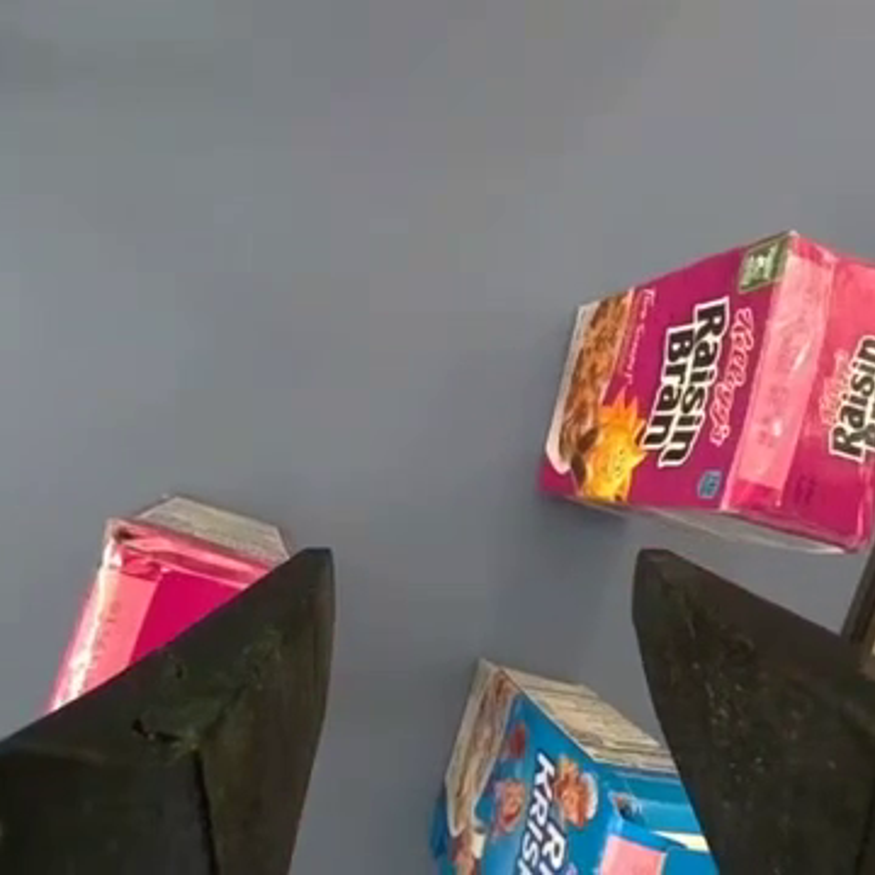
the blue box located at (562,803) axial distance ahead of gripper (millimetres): 62
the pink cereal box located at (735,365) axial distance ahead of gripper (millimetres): 90
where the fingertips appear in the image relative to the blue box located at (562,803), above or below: above
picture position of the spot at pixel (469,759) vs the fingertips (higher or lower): lower
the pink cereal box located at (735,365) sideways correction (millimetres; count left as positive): -68
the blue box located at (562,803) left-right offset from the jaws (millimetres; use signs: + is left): -28
